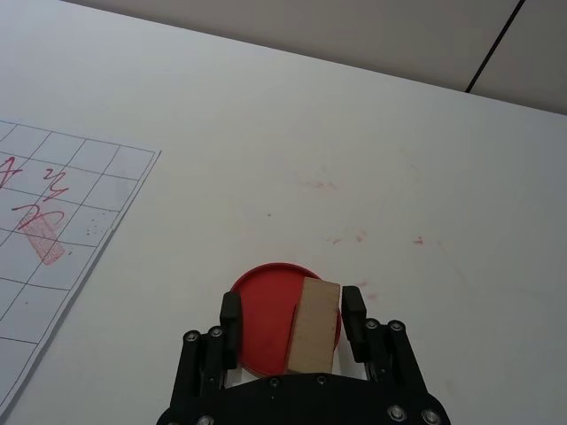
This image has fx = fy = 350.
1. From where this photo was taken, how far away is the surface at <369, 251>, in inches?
9.0
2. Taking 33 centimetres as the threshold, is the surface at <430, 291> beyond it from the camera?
no
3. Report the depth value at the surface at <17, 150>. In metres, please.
0.236
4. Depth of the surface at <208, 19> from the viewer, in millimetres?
369
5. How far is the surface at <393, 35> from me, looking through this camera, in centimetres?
35.6
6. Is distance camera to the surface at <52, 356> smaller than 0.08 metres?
no
